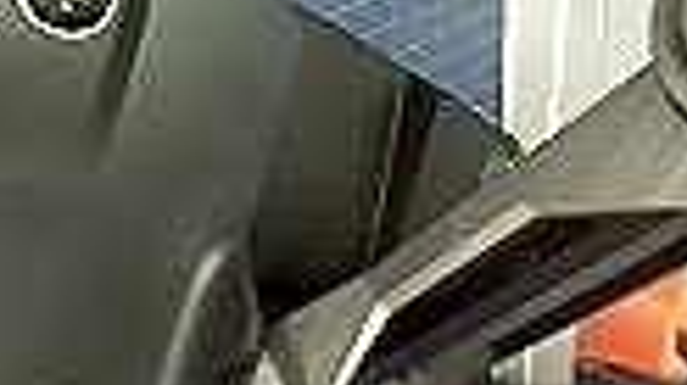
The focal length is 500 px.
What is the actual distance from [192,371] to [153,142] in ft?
0.563

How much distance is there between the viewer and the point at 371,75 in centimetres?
51.6

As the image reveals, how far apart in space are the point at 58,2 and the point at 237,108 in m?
0.135

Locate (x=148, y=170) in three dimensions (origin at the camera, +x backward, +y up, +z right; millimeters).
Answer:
(-323, 15, -129)

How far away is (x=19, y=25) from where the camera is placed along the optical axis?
253 mm

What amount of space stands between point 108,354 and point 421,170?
1.099 ft

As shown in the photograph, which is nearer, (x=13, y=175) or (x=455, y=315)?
(x=13, y=175)

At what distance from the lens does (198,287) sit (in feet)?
1.202

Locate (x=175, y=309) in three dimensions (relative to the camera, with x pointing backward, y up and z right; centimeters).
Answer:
(-36.1, -8.6, -12.2)

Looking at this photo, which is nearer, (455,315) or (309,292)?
(455,315)

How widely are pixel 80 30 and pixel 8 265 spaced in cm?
14.0

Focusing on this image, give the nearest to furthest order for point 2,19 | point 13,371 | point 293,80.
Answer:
1. point 2,19
2. point 13,371
3. point 293,80

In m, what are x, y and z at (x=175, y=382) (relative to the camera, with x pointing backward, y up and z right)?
(-0.367, -0.141, -0.124)

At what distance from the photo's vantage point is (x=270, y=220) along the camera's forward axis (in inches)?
17.40

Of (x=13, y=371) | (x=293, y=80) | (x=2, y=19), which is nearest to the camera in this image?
(x=2, y=19)

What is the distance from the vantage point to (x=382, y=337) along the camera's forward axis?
33.5 centimetres

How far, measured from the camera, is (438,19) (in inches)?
34.42

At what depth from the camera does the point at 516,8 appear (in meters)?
0.986

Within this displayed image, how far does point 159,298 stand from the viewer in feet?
1.146

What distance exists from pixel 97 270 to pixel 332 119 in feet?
0.835

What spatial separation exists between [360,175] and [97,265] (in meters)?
0.272

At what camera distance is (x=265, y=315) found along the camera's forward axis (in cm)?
44.4

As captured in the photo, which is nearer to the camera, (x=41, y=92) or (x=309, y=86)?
(x=41, y=92)
